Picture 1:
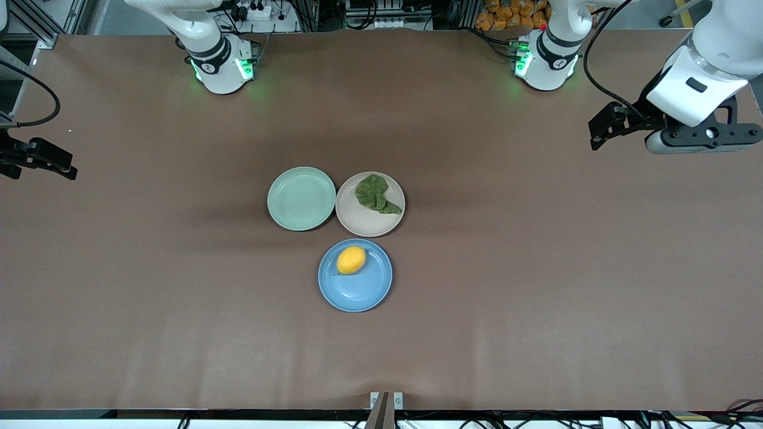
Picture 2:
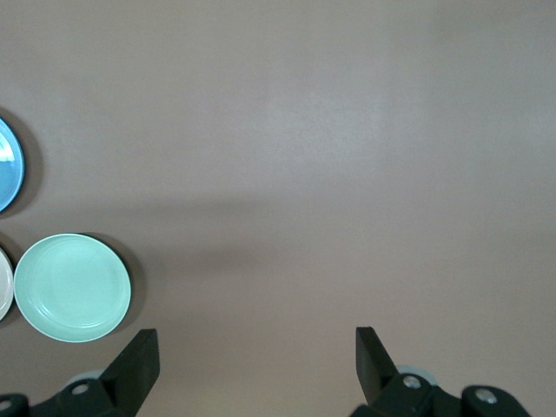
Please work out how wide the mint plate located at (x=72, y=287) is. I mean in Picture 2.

19.6 cm

